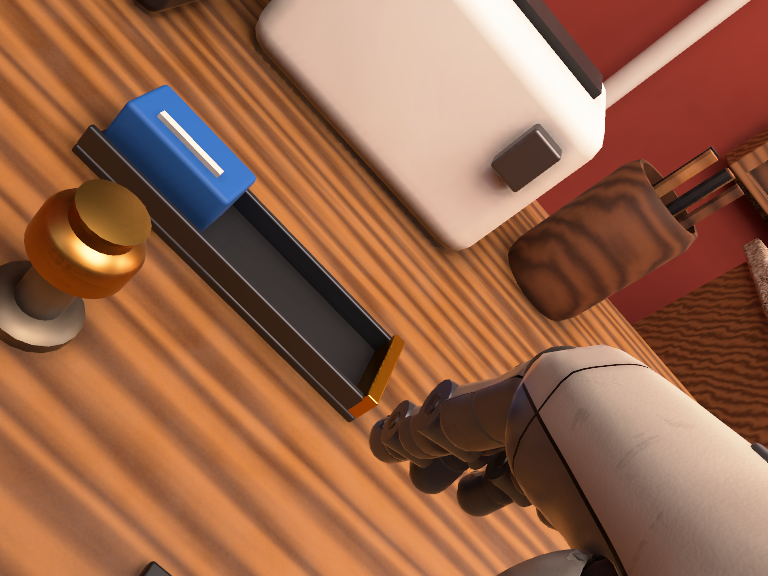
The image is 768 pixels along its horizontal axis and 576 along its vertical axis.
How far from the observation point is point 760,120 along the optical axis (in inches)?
83.14

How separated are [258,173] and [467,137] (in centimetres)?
22.1

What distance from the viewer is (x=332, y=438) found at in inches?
20.48

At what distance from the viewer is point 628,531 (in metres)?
0.091

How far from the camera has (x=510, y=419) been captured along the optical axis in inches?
5.19

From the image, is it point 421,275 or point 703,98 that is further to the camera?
point 703,98

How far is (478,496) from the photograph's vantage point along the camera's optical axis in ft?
0.713

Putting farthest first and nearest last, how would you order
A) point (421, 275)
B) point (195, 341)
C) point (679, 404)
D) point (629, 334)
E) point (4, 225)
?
point (629, 334) > point (421, 275) > point (195, 341) > point (4, 225) > point (679, 404)

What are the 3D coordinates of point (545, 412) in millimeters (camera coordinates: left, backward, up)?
(-28, -123, -22)

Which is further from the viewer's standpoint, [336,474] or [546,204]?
[546,204]

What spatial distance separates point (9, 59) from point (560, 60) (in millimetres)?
501

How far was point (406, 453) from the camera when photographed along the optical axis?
20.1 cm

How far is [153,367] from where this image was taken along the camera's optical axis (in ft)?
1.446

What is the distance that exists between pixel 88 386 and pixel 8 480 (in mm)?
70

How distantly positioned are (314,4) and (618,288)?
1.616ft

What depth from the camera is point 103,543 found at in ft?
1.186

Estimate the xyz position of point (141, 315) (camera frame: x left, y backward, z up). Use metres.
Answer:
(0.156, -0.455, -0.018)

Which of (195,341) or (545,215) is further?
(545,215)

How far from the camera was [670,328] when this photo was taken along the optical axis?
1866 mm

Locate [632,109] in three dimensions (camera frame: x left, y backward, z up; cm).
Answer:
(-77.3, -219.5, 55.5)

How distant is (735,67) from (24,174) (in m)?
2.122

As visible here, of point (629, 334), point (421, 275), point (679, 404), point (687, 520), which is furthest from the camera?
point (629, 334)

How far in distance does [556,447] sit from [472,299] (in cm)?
68.7
